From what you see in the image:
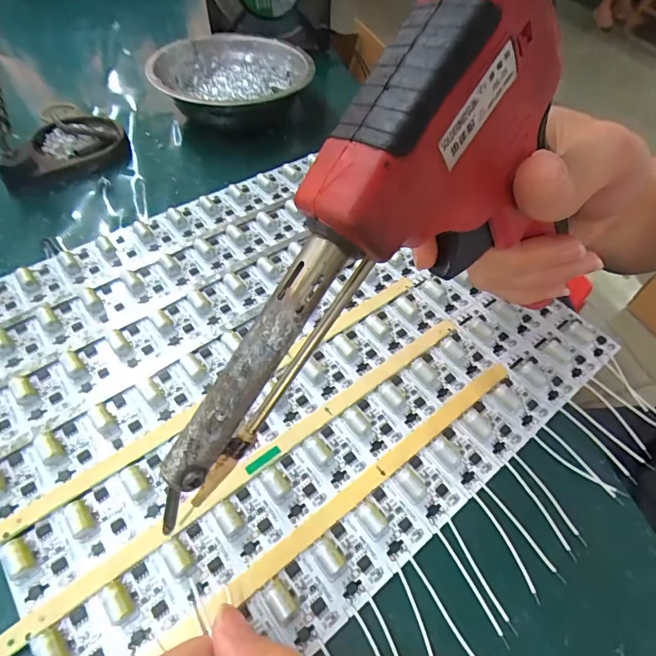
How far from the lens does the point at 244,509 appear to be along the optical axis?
17.7cm

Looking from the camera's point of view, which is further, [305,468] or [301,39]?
[301,39]

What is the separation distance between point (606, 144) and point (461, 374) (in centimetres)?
11.7

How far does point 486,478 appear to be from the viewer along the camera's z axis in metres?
0.191

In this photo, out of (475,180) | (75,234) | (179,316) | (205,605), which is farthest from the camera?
(75,234)

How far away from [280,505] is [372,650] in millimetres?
60

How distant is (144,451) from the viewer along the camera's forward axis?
0.621ft

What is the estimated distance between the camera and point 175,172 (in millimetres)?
321

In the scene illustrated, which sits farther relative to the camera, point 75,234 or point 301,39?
point 301,39

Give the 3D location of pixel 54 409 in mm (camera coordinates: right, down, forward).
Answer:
(-127, 38, 200)

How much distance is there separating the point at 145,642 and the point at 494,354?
19.8 centimetres

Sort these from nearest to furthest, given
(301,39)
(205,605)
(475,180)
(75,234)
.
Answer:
(475,180) < (205,605) < (75,234) < (301,39)

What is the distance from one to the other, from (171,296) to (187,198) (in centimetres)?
9.2

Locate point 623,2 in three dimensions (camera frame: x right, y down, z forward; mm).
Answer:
(1387, -1529, 2027)

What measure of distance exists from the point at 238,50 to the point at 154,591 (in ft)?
1.401

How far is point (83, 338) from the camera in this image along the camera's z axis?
223 millimetres

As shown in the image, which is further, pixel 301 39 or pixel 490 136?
pixel 301 39

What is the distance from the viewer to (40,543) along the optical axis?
167 mm

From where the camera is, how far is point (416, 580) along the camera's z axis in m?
0.167

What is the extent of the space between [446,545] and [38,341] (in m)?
0.218

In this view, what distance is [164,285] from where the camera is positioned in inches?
9.74

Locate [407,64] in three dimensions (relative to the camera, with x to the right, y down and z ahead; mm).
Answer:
(21, -68, 111)

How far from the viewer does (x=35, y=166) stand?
0.300m
